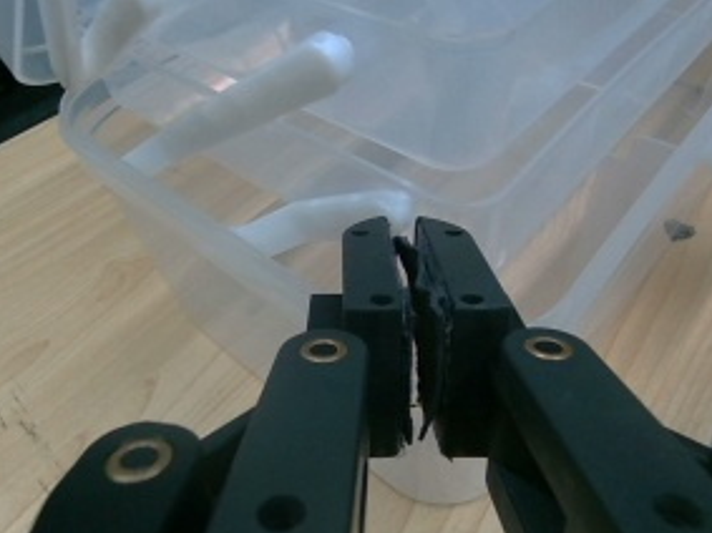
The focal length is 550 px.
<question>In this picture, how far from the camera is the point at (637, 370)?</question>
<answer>21.4 centimetres</answer>
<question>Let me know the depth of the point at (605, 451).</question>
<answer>5.6 centimetres</answer>
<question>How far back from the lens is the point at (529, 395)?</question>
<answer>6.7 centimetres</answer>
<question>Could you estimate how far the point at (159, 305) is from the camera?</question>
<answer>26.3 centimetres</answer>
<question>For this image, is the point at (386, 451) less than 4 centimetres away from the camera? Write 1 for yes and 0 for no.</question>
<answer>0</answer>
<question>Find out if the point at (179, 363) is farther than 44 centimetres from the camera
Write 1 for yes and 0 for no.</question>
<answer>0</answer>
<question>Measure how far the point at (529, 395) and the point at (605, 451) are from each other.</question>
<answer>1.2 centimetres</answer>
